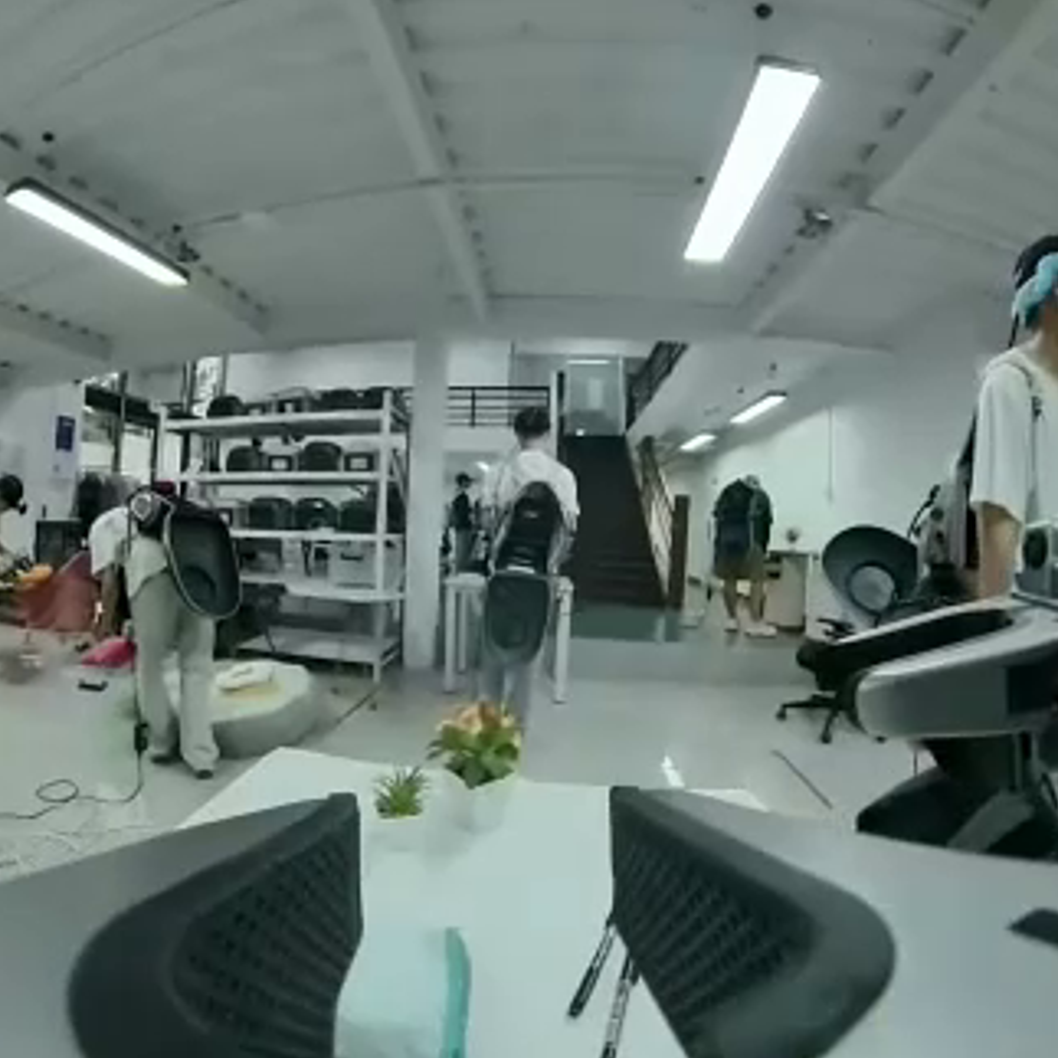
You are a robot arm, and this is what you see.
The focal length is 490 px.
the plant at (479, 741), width Best guess: 92 mm.
